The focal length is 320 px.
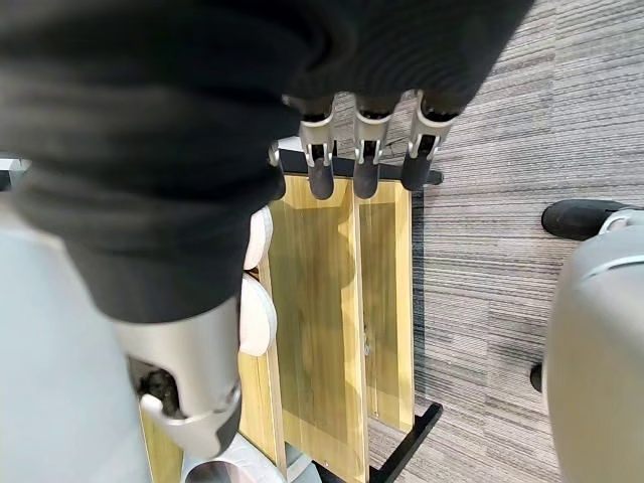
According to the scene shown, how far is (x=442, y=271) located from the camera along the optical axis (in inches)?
26.36

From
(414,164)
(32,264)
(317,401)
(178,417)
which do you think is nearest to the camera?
(178,417)

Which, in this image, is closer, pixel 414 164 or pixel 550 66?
pixel 414 164

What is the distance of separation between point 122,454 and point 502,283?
706 mm

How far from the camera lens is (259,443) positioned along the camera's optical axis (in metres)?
0.397

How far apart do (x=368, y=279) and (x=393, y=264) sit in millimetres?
68

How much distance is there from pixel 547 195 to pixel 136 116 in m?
0.653

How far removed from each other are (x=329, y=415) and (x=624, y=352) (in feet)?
1.656

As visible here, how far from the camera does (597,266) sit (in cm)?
18.6

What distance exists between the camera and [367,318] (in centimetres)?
69.8

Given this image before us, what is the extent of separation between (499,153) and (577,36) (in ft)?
0.634

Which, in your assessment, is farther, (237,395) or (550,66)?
(550,66)

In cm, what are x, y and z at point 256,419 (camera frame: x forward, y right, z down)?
(39.9, -6.9, 20.6)

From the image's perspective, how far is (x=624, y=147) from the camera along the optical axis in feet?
1.498

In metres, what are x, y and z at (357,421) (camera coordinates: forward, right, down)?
(0.526, 0.080, 0.275)

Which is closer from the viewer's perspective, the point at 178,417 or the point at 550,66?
the point at 178,417

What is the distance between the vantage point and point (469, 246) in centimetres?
62.6

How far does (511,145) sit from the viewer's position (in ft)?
1.809

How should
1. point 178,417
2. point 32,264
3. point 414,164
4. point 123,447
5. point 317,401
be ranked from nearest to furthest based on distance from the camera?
point 178,417 < point 414,164 < point 32,264 < point 123,447 < point 317,401

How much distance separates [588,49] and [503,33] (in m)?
0.621

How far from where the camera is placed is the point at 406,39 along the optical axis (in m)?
0.057

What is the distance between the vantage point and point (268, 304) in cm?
32.4

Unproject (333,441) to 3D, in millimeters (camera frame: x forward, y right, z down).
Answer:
(571, 42, 335)
